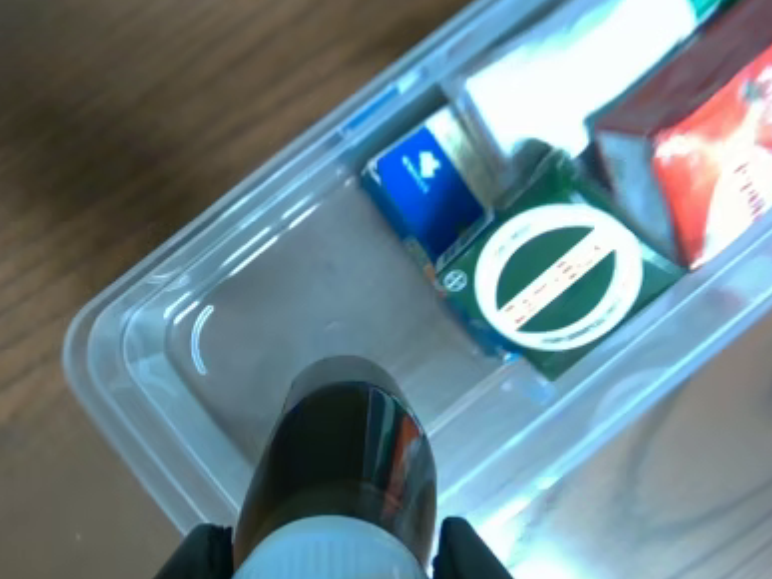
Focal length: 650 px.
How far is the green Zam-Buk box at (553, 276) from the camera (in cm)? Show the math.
True size ≈ 6.5 cm
Edge pixels: (483, 345), (613, 219)
Size in the image = √((613 - 483)² + (345 - 219)²) = 181 px
Distance from the camera = focal length × true size / size in the image = 650 × 6.5 / 181 = 23.3 cm
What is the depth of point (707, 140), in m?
0.218
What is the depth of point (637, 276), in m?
0.228
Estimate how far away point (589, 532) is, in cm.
30.8
